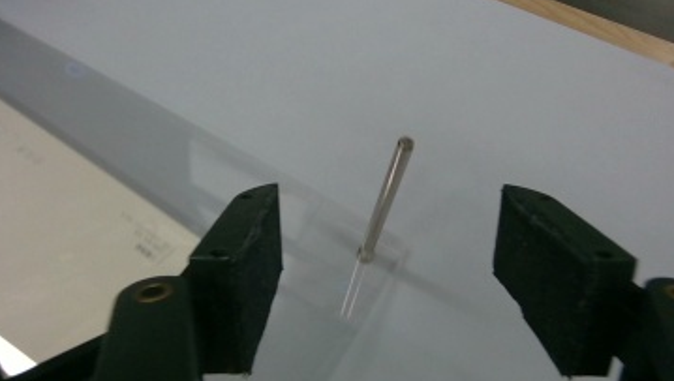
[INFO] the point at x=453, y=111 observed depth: 238 mm
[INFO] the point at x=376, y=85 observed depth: 248 mm
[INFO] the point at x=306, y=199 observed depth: 201 mm
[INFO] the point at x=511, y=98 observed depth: 247 mm
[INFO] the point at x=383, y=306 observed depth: 172 mm
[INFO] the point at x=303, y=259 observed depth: 183 mm
